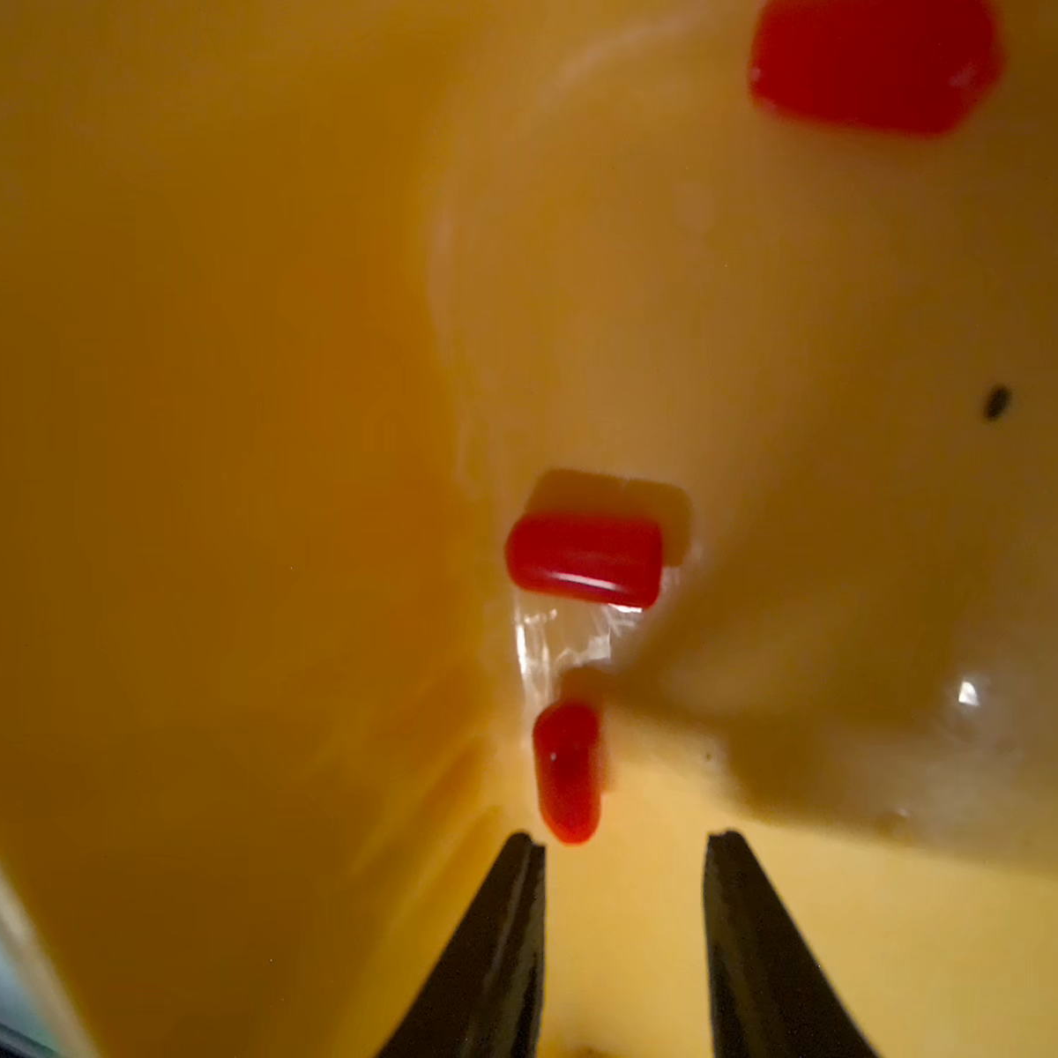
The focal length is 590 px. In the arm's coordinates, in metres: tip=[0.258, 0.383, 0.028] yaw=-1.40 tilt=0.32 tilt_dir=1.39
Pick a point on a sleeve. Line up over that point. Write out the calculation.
Sleeve: at (569, 770)
Spot straight below the gripper: (642, 788)
Offset right in the image ~ -0.011 m
Offset up in the image ~ 0.008 m
Image right, in the arm's axes = (cos(yaw), sin(yaw)) = (cos(-1.40), sin(-1.40)) = (0.170, -0.985)
Image up, in the arm's axes = (-sin(yaw), cos(yaw)) = (0.985, 0.170)
Move = offset right * image right + offset up * image up = -0.011 * (0.170, -0.985) + 0.008 * (0.985, 0.170) = (0.006, 0.012) m
New position = tip + move = (0.258, 0.383) + (0.006, 0.012) = (0.264, 0.395) m
Length of the move = sqrt(0.006**2 + 0.012**2) = 0.013 m
Lined up before the move (within 0.02 m)? 0.013 < 0.02, so yes
